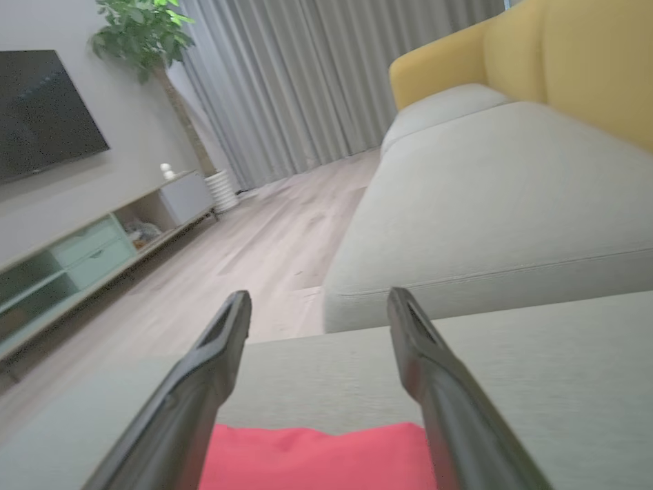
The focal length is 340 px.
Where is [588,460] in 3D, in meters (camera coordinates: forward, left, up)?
(0.170, -0.140, -0.114)

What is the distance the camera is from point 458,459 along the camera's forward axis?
0.06 m

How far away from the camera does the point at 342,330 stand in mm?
514

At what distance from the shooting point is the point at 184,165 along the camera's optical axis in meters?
3.29

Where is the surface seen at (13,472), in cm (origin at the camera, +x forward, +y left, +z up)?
(33.5, 35.4, -25.5)

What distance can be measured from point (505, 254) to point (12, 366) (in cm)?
239.0

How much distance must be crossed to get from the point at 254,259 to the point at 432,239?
142.3 cm

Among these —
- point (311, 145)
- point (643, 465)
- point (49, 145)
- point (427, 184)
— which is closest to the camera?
point (643, 465)

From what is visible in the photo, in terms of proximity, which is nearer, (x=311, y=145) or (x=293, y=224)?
(x=293, y=224)

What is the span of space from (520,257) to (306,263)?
1.15m

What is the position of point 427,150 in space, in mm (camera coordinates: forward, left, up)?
(971, -278, 259)

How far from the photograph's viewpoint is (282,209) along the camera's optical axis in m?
2.60

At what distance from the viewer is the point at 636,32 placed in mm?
613

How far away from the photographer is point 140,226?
98.69 inches

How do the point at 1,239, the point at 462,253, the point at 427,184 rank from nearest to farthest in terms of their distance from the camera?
the point at 462,253 → the point at 427,184 → the point at 1,239

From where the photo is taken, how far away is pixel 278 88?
11.525ft

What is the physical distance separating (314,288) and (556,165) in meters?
0.88

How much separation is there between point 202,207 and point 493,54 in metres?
2.30

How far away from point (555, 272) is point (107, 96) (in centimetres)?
327.6

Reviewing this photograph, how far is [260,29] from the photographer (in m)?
3.32

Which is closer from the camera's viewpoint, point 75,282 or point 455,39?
point 75,282

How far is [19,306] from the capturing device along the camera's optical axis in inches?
66.02

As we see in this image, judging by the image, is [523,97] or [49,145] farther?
[49,145]
